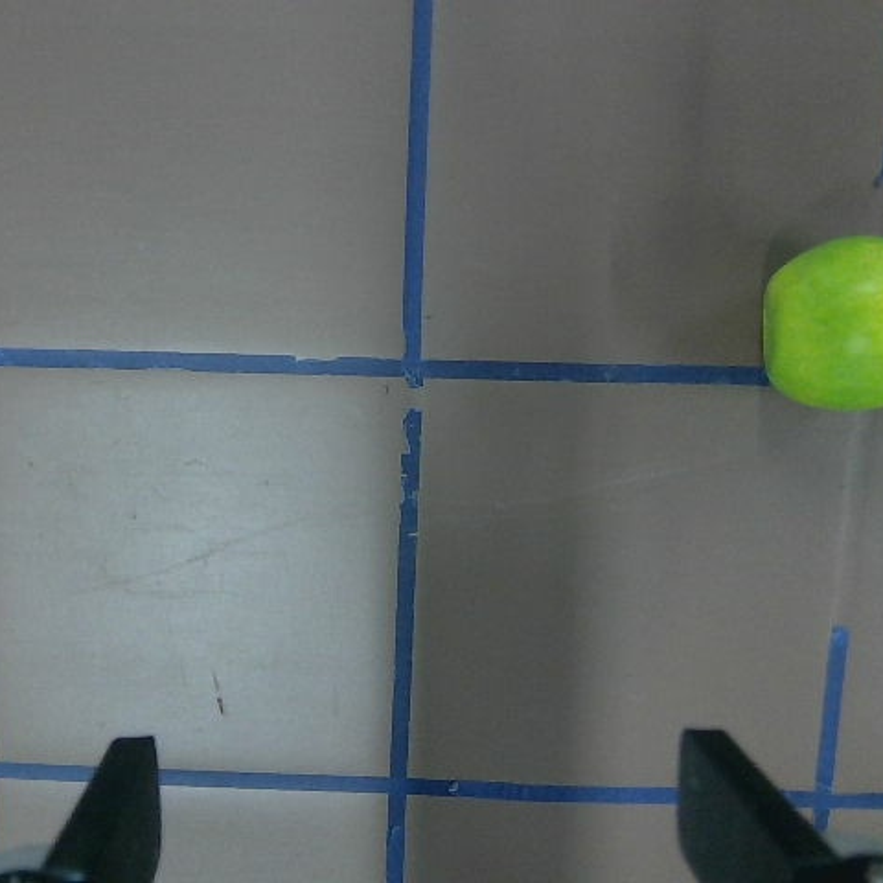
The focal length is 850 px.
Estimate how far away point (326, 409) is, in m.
0.461
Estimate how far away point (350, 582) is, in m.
0.474
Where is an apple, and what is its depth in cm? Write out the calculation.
Pixel: (847, 304)
Opposite edges: (847, 238), (847, 409)
Span in the image = 409 - 238 = 171 px
Real span ≈ 7.9 cm
Depth = focal length * real span / span in the image = 850 * 7.9 / 171 = 39.3 cm
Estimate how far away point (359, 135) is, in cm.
44.1
